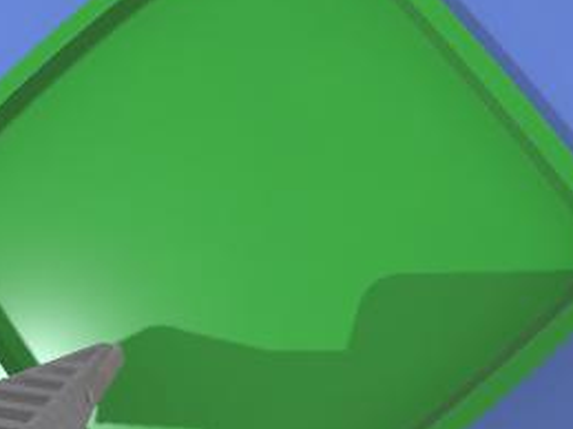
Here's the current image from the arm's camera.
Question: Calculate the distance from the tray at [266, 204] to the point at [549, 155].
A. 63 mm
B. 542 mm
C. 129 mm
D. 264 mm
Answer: A

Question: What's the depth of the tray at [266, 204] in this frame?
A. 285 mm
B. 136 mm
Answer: B

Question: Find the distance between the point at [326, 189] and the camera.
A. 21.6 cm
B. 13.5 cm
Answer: B

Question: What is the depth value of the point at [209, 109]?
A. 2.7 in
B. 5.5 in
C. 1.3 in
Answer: B

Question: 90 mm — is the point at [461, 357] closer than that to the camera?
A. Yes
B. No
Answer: B

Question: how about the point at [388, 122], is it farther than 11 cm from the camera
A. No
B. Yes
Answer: B

